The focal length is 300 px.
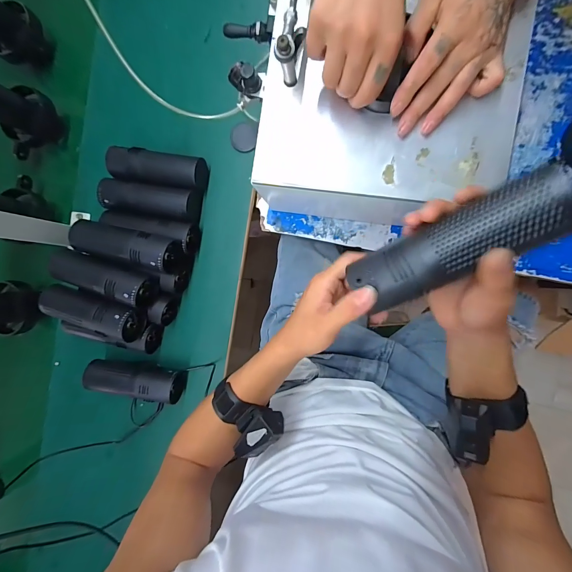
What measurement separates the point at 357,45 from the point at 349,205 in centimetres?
25.5

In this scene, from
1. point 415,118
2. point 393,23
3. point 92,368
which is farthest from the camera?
point 92,368

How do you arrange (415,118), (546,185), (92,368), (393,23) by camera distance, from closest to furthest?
(546,185), (393,23), (415,118), (92,368)

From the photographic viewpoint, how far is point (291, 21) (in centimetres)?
31.9

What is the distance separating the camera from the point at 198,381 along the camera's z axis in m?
0.561

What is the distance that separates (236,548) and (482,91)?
50.1cm

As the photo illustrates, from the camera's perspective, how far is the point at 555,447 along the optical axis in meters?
1.209

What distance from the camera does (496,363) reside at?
284 millimetres

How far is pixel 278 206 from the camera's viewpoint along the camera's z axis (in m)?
0.539

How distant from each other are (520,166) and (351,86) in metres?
0.353

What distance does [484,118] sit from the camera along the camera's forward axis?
0.347m

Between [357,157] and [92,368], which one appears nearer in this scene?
[357,157]

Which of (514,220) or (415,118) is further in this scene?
(415,118)

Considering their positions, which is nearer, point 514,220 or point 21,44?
point 514,220

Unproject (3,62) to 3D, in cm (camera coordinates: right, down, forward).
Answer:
(-54.6, -43.3, 57.7)

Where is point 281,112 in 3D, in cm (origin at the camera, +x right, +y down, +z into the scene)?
(-0.5, -22.0, 37.8)

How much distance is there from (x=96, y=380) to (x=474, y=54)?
702mm

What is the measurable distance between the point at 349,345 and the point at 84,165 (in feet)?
1.993

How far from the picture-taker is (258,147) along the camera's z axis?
0.383 meters

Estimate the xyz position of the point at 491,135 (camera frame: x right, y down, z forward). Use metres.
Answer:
(0.238, -0.174, 0.345)

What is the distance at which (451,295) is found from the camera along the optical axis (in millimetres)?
282

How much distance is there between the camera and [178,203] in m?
0.494

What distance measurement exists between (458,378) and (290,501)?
21.1 cm
